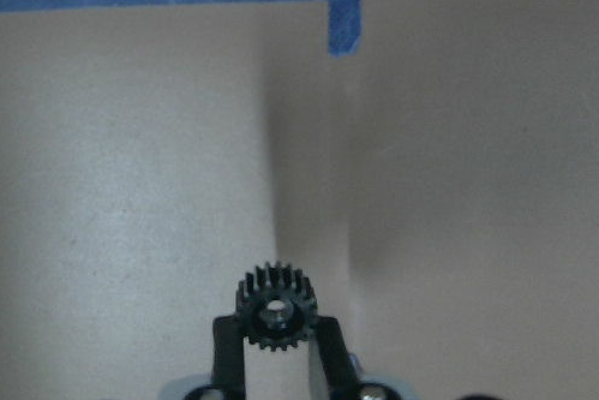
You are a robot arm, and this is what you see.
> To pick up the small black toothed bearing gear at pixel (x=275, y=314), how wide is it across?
2.3 centimetres
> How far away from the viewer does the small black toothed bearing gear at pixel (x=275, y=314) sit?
15.8 centimetres
